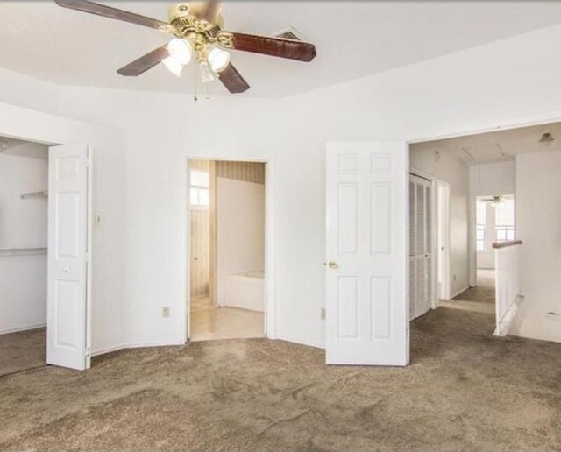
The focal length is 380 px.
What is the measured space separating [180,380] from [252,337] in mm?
1312

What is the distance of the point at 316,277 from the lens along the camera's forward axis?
13.0 ft

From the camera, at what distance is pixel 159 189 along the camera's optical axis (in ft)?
13.2

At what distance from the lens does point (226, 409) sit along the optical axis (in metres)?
2.56

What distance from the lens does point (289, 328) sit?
413 centimetres

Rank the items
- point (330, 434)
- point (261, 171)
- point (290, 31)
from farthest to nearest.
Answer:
1. point (261, 171)
2. point (290, 31)
3. point (330, 434)

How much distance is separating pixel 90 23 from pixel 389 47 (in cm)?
225

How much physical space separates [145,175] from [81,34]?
146 cm

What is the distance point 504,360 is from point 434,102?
96.6 inches

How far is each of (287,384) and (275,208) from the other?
6.16ft

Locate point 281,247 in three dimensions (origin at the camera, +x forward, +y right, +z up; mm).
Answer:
(4164, 14, -235)

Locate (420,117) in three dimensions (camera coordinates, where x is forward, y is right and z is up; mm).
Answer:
(3363, 1235, 957)

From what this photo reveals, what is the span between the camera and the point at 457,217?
7113 millimetres

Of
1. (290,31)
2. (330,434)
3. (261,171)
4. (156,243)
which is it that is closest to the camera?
(330,434)

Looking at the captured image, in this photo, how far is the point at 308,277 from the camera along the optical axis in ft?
13.2

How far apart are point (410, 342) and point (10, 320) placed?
468 centimetres

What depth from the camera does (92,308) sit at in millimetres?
3648

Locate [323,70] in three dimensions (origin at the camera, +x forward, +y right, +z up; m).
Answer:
(3.50, 0.40, 1.43)

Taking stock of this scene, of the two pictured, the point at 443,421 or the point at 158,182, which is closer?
the point at 443,421

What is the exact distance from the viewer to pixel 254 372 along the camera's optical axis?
323cm

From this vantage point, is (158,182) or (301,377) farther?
(158,182)

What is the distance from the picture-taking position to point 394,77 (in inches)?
138

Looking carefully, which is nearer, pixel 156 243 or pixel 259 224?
pixel 156 243
